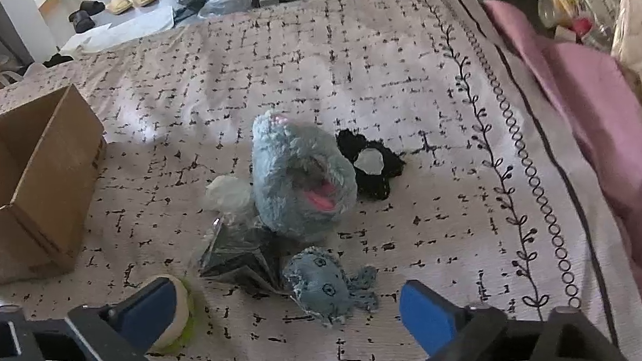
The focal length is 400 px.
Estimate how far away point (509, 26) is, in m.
0.454
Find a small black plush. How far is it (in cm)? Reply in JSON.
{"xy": [352, 144], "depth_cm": 36.6}
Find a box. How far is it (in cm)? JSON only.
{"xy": [24, 183], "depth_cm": 29.5}
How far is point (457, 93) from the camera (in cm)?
39.6
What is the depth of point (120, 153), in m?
0.462
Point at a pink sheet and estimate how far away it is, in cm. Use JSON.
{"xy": [583, 83], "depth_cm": 36.9}
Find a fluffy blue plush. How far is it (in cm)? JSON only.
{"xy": [305, 188], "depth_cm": 30.1}
